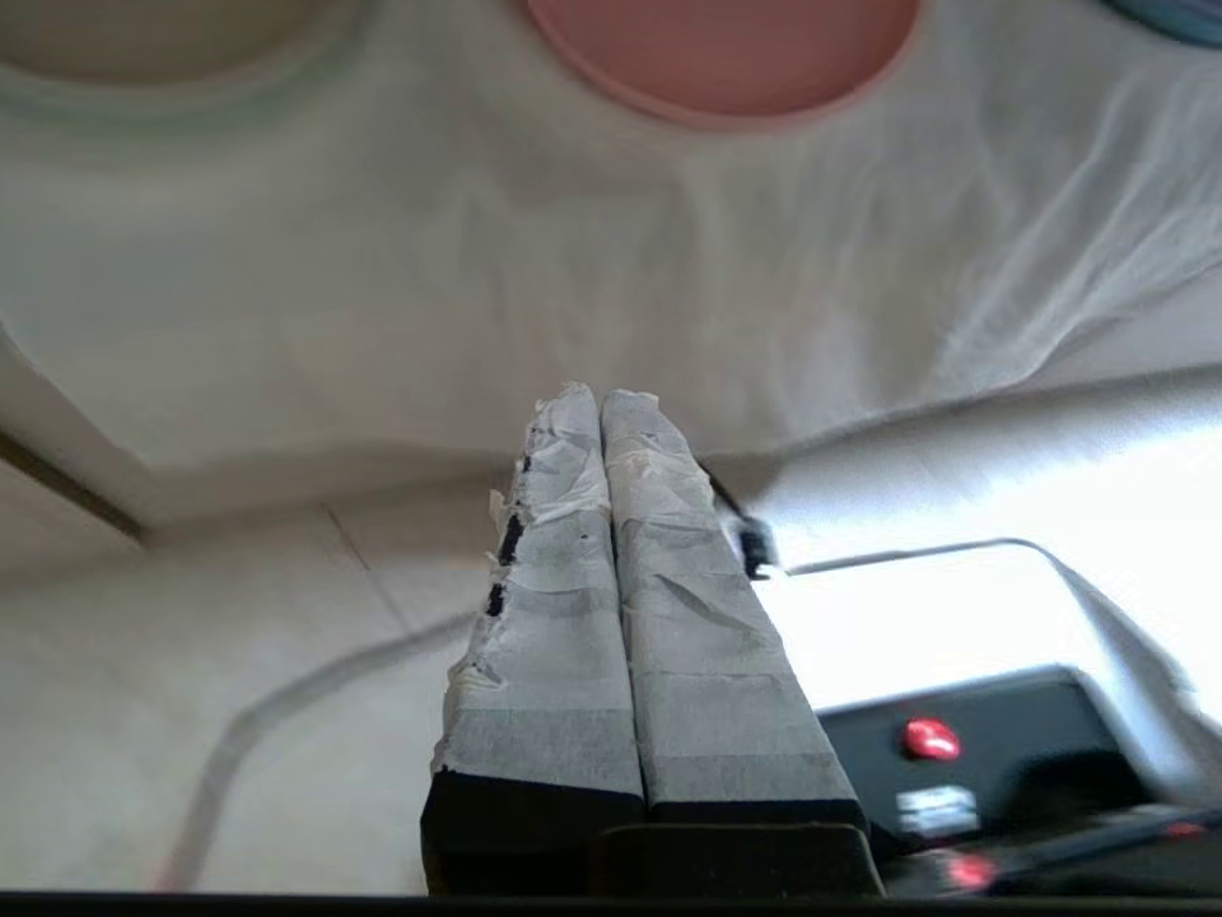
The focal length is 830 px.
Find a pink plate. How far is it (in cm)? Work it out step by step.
Location: (723, 65)
Opposite edges: (569, 64), (891, 64)
Span in the image = 891 - 569 = 322 px
True span ~ 15.5 cm
Depth = focal length * true span / span in the image = 830 * 15.5 / 322 = 40.0 cm
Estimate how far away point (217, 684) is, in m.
0.73
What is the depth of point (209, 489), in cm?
64.1
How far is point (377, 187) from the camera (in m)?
0.36
